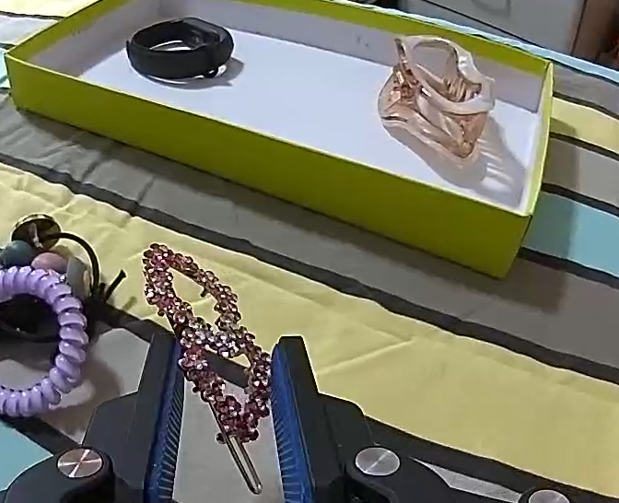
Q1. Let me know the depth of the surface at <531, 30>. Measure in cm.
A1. 92 cm or so.

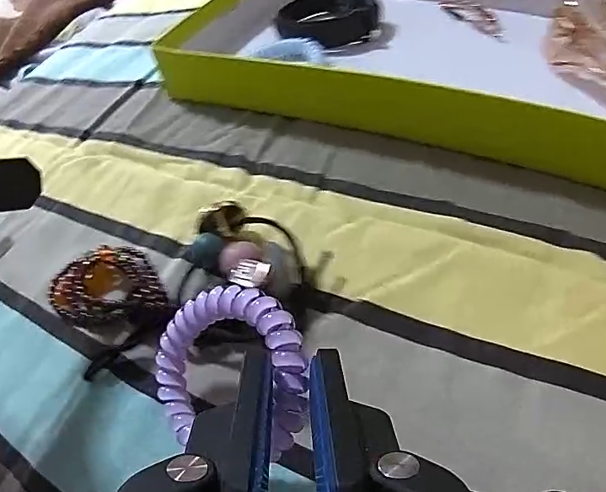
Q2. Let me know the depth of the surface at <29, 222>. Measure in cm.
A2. 24 cm or so.

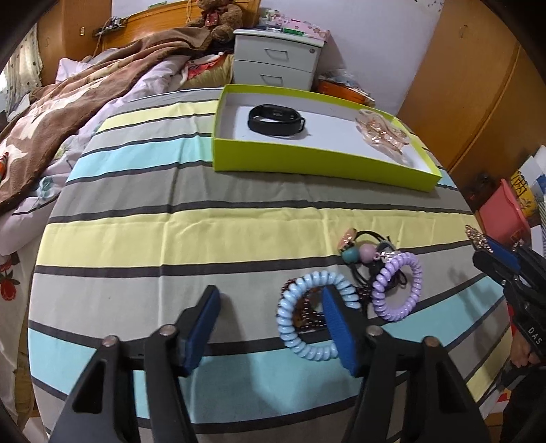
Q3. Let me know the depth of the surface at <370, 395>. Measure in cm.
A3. 4 cm or so.

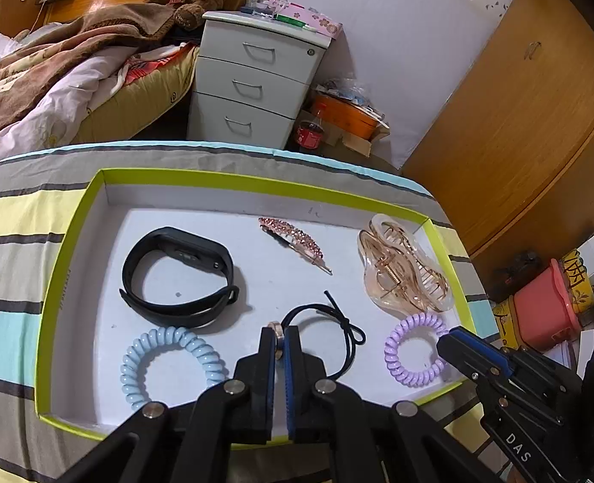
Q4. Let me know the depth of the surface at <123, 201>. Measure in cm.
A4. 15 cm or so.

